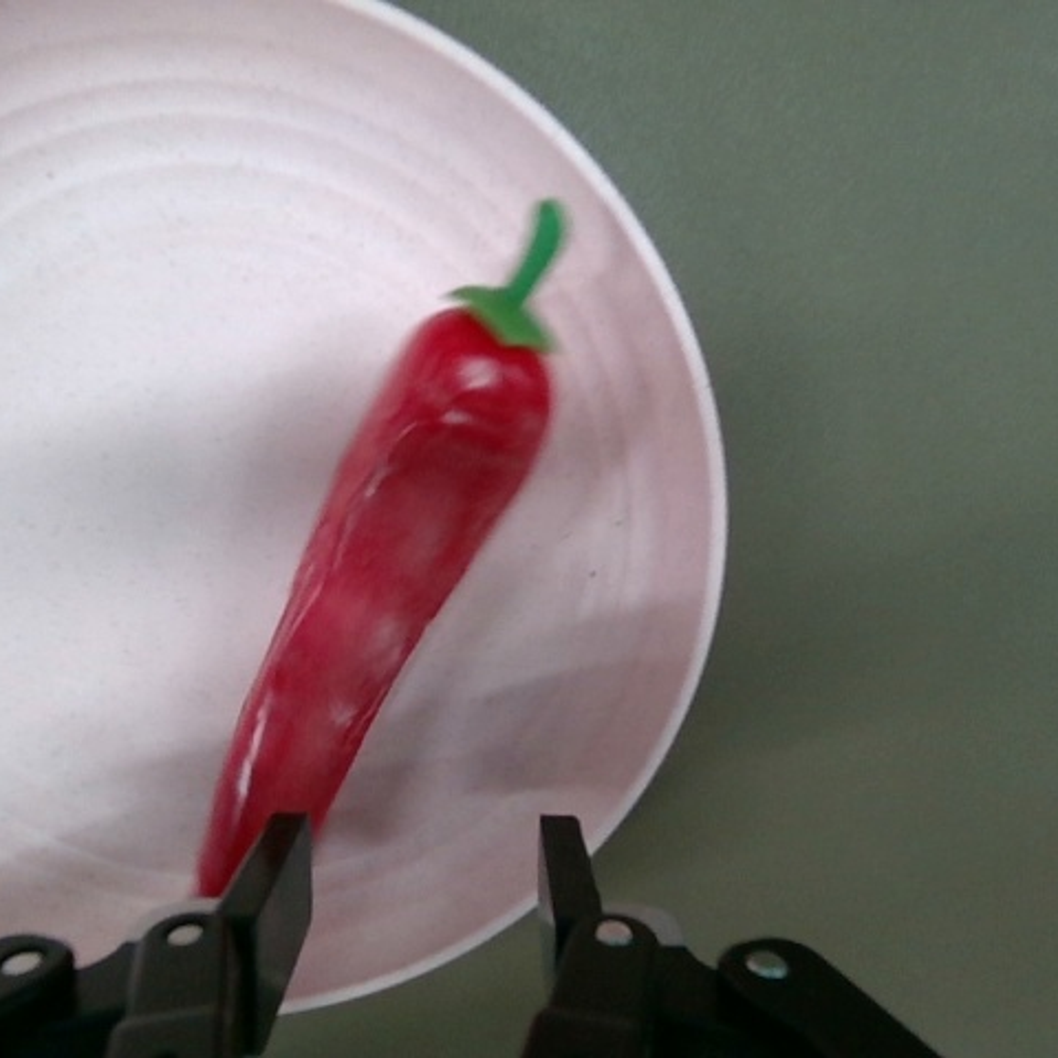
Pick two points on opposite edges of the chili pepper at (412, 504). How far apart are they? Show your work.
Actual size ≈ 14.9 cm
Endpoints: (197, 887), (559, 244)
Apparent size = √((559 - 197)² + (887 - 244)²) = 738 px
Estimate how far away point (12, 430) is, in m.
0.164
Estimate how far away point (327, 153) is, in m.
0.157
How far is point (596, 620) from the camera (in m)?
0.178
